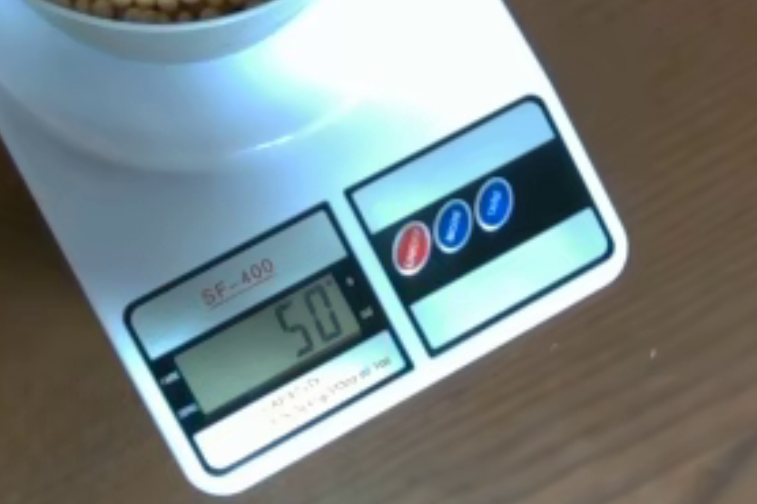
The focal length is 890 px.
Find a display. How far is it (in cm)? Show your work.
Location: (300, 328)
Edge pixels: (189, 383), (348, 303)
Size in the image = sqrt((348 - 189)^2 + (383 - 303)^2) = 178 px
Real size: about 5.1 cm
Distance = focal length * real size / size in the image = 890 * 5.1 / 178 = 25.5 cm
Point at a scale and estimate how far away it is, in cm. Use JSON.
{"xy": [325, 205], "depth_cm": 25.8}
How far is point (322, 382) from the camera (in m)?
0.257
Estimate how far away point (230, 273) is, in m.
0.254
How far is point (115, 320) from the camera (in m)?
0.250
